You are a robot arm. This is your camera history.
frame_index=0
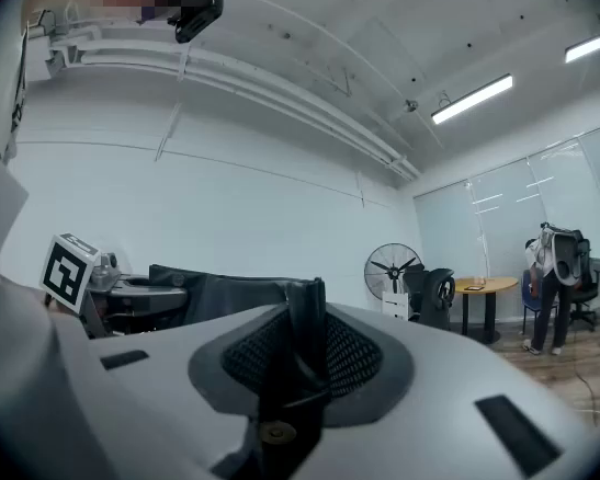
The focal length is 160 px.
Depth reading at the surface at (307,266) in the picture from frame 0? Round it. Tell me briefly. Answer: About 1.7 m.
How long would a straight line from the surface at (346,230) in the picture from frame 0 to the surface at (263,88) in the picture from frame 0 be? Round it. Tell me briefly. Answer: That's roughly 1.9 m.
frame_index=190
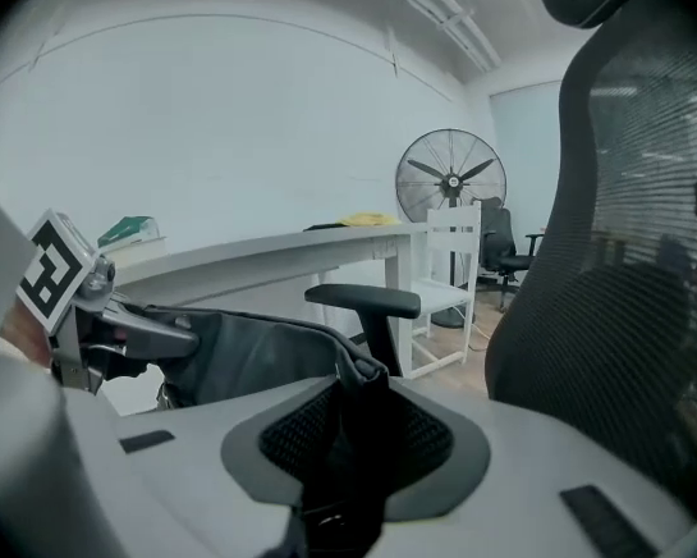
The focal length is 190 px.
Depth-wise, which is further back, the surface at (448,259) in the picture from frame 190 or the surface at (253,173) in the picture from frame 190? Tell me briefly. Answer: It's the surface at (448,259) in the picture from frame 190.
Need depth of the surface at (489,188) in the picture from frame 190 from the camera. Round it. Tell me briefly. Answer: It's 1.2 m away.
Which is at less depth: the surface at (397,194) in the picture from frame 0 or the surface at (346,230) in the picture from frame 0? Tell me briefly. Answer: the surface at (346,230) in the picture from frame 0
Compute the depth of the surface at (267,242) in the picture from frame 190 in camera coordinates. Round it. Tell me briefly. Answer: Looks like 0.3 m.
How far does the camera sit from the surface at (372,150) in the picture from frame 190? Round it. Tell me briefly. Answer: Depth: 1.2 m.
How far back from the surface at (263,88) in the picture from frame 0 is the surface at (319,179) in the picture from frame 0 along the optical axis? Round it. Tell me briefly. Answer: Estimated 0.8 m.
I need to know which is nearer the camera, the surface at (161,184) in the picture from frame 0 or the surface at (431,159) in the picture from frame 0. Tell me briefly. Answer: The surface at (161,184) in the picture from frame 0 is closest.
